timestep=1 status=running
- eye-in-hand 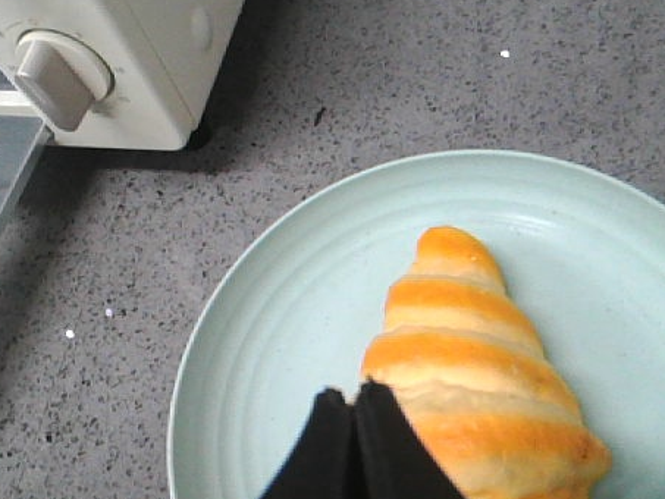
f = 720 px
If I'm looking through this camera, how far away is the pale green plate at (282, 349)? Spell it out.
twenty-eight centimetres
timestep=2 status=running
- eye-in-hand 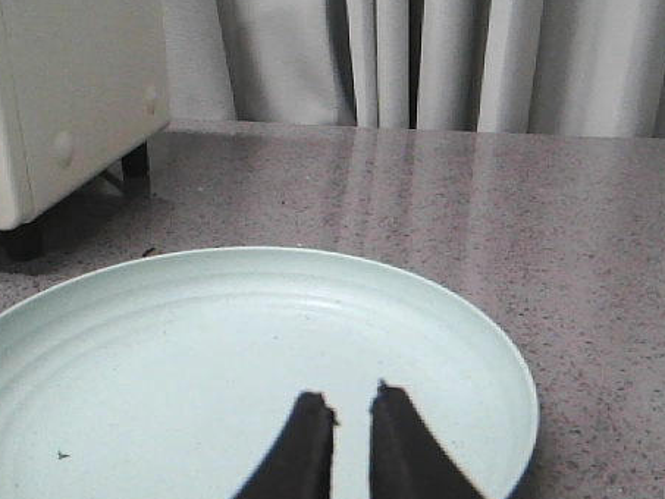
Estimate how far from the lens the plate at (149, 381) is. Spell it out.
twenty-eight centimetres
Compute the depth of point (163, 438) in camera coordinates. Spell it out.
twenty-five centimetres
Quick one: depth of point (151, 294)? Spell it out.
thirty-two centimetres
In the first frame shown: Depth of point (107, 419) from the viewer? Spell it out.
twenty-eight centimetres
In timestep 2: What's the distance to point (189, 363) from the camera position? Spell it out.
twenty-nine centimetres
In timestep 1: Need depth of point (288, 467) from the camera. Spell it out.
nine centimetres
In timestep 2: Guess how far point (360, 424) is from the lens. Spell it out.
twenty-six centimetres
